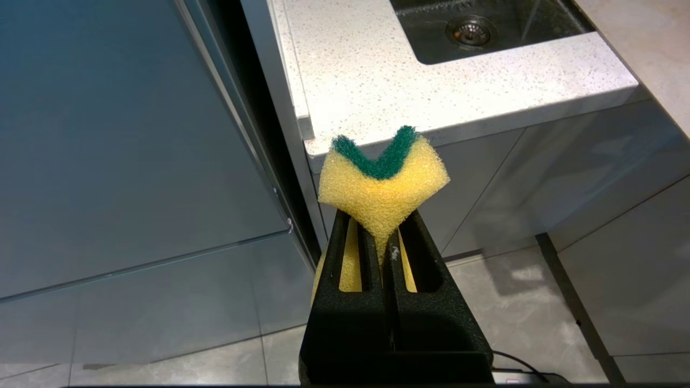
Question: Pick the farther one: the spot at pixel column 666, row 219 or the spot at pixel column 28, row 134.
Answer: The spot at pixel column 666, row 219.

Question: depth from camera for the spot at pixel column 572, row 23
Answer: About 19.9 in.

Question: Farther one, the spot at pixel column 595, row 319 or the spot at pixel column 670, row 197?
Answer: The spot at pixel column 595, row 319.

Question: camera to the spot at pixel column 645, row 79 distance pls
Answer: About 17.2 in.

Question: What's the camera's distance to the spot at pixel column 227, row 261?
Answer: About 20.2 in.

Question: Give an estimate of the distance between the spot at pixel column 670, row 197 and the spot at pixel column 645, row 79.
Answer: About 16.5 in.

